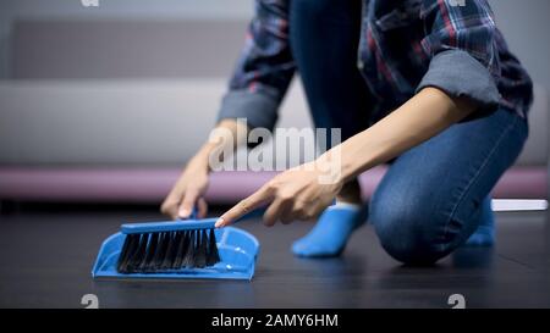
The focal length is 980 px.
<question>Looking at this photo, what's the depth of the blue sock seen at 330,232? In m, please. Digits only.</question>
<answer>1.55</answer>
